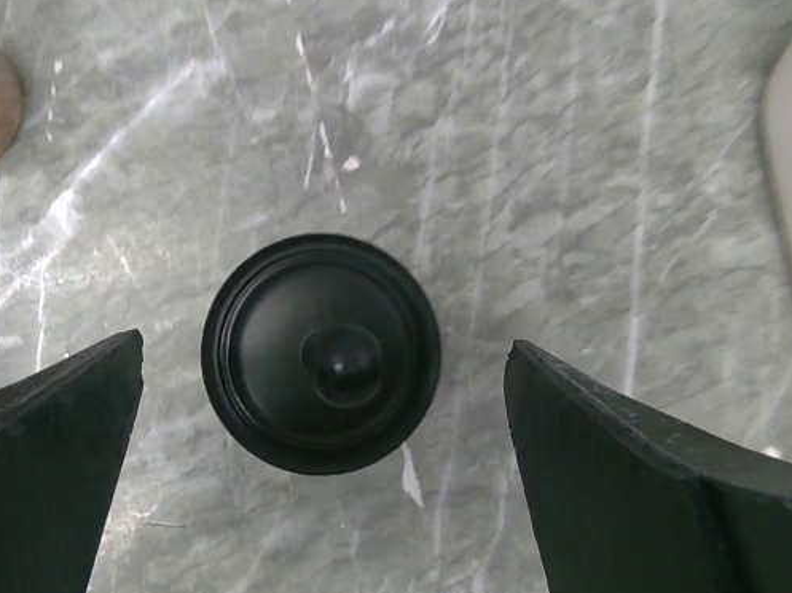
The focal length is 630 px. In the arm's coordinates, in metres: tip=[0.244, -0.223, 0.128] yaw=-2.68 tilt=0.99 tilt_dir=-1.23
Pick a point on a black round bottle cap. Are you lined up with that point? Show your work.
Black round bottle cap: pixel (322, 343)
Where the gripper would land if lowered vertically: (322, 350)
Gap right in the picture ~ -0.004 m
Gap up in the picture ~ 0.002 m
Picture right, in the arm's axes = (cos(yaw), sin(yaw)) = (cos(-2.68), sin(-2.68)) = (-0.895, -0.445)
Picture up, in the arm's axes = (-sin(yaw), cos(yaw)) = (0.445, -0.895)
Move = gap right * picture right + gap up * picture up = -0.004 * (-0.895, -0.445) + 0.002 * (0.445, -0.895) = (0.004, 0.000) m
New position = tip + move = (0.244, -0.223) + (0.004, 0.000) = (0.248, -0.223) m
Length of the move = sqrt(0.004**2 + 0.000**2) = 0.004 m
Lined up (within 0.02 m)? 0.004 < 0.02, so yes
